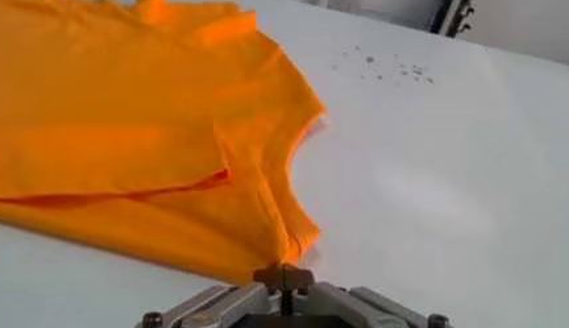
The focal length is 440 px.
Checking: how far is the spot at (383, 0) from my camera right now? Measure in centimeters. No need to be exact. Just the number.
182
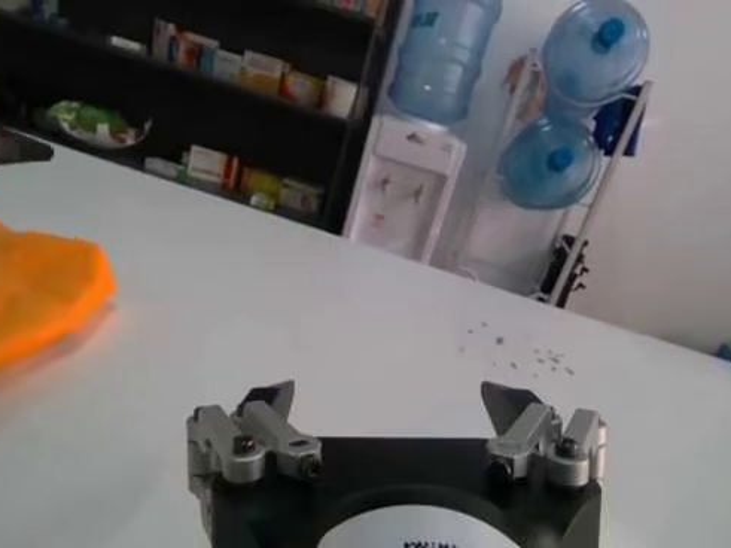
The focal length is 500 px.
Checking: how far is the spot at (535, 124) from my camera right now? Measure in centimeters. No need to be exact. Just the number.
150
